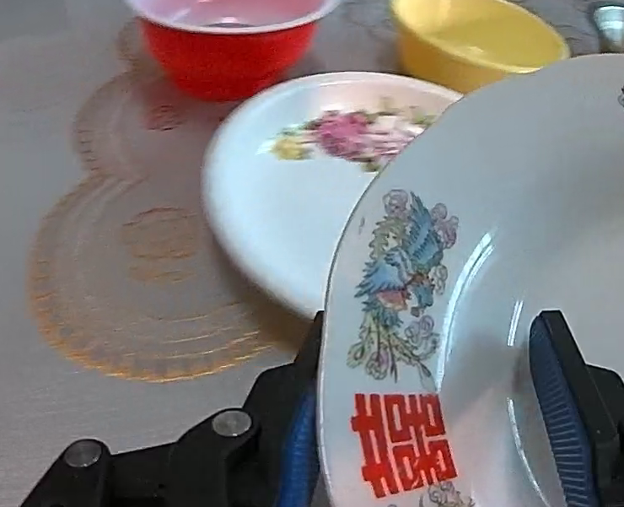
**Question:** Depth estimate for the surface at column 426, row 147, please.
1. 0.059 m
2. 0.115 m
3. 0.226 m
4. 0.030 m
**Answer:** 2

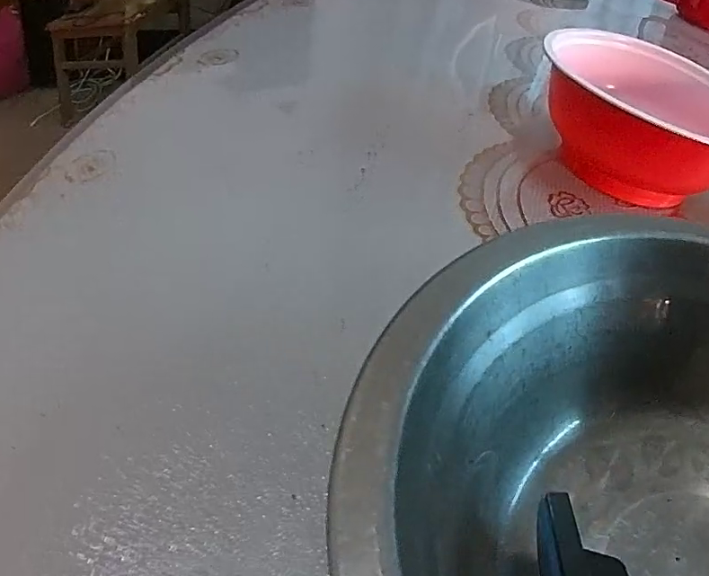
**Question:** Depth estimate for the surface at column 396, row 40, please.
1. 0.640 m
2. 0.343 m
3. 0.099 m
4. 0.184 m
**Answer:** 2

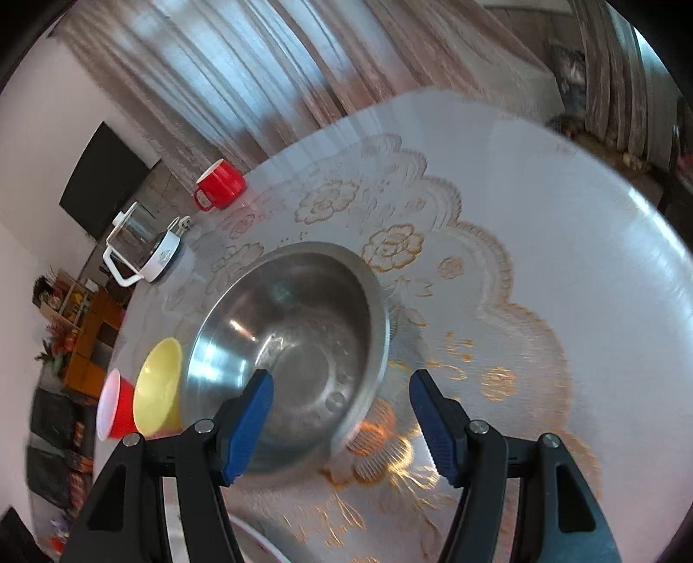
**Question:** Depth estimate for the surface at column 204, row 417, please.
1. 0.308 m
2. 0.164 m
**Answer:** 2

